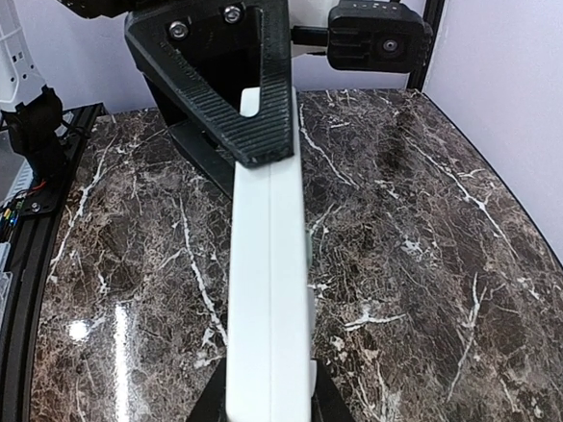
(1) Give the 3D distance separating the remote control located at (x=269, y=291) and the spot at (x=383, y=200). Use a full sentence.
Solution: Between the remote control located at (x=269, y=291) and the spot at (x=383, y=200), the distance is 39.5 cm.
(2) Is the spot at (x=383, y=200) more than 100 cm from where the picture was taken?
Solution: no
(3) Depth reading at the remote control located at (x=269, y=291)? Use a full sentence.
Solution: The estimated depth of the remote control located at (x=269, y=291) from the camera is 7.7 cm.
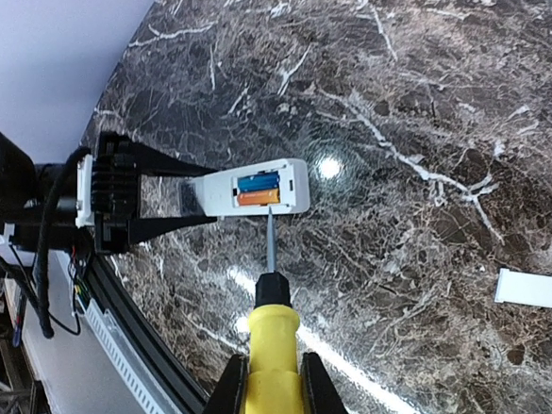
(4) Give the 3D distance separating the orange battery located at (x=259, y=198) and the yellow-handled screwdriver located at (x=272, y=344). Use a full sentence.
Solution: Between the orange battery located at (x=259, y=198) and the yellow-handled screwdriver located at (x=272, y=344), the distance is 13.7 cm.
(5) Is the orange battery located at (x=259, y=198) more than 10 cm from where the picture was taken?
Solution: yes
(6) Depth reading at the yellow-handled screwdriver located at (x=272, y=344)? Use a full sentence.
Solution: The estimated depth of the yellow-handled screwdriver located at (x=272, y=344) from the camera is 9.4 cm.
